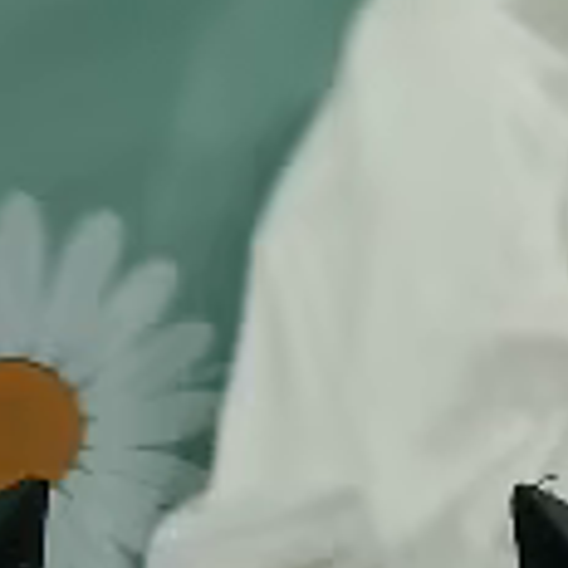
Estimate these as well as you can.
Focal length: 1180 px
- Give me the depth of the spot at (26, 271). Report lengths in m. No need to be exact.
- 0.29 m
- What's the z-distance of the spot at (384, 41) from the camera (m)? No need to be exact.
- 0.32 m
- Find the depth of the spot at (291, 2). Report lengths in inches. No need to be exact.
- 12 in
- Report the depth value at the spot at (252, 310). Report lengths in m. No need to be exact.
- 0.32 m
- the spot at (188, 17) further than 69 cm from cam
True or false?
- False
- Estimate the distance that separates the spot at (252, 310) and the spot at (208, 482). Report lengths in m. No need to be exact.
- 0.05 m
